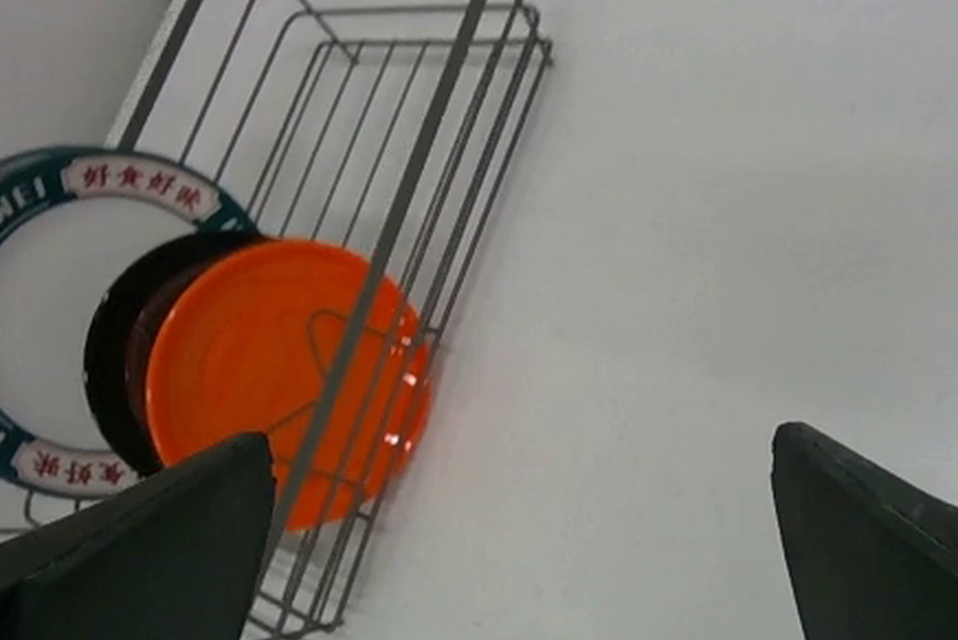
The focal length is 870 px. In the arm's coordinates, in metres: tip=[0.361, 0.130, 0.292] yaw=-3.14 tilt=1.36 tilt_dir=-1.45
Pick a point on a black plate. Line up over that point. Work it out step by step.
Black plate: at (139, 300)
Going straight down, the gripper lands at: (838, 626)
Error right in the image ≈ -0.299 m
Error up in the image ≈ 0.164 m
Image right, in the arm's axes = (cos(yaw), sin(yaw)) = (cos(-3.14), sin(-3.14)) = (-1.000, -0.002)
Image up, in the arm's axes = (-sin(yaw), cos(yaw)) = (0.002, -1.000)
Move = error right * image right + error up * image up = -0.299 * (-1.000, -0.002) + 0.164 * (0.002, -1.000) = (0.299, -0.163) m
Target = tip + move = (0.361, 0.130) + (0.299, -0.163) = (0.660, -0.033) m
Distance to move = sqrt(0.299^2 + (-0.163)^2) = 0.341 m
Lined up already (within 0.02 m)? 0.341 >= 0.02, so no
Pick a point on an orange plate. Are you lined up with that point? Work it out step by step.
Orange plate: at (251, 337)
Going straight down, the gripper lands at: (838, 626)
Error right in the image ≈ -0.243 m
Error up in the image ≈ 0.141 m
Image right, in the arm's axes = (cos(yaw), sin(yaw)) = (cos(-3.14), sin(-3.14)) = (-1.000, -0.002)
Image up, in the arm's axes = (-sin(yaw), cos(yaw)) = (0.002, -1.000)
Move = error right * image right + error up * image up = -0.243 * (-1.000, -0.002) + 0.141 * (0.002, -1.000) = (0.243, -0.141) m
Target = tip + move = (0.361, 0.130) + (0.243, -0.141) = (0.604, -0.011) m
Distance to move = sqrt(0.243^2 + (-0.141)^2) = 0.281 m
Lined up (within 0.02 m)? 0.281 >= 0.02, so no
